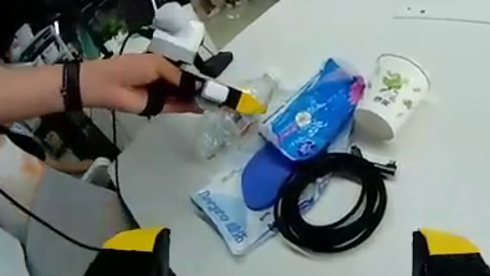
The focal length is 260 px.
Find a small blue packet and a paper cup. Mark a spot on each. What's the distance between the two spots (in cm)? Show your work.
Small blue packet: pixel (317, 112), depth ≈ 32.0 cm
Paper cup: pixel (398, 86), depth ≈ 26.2 cm
Difference across the image ≈ 8.6 cm
Depth difference = 32.0 - 26.2 = 5.8 cm
Distance = √(difference across the image² + depth difference²) = √(8.6² + 5.8²) = 10.4 cm
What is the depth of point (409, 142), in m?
0.270
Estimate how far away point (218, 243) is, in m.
0.270
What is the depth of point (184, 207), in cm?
33.2
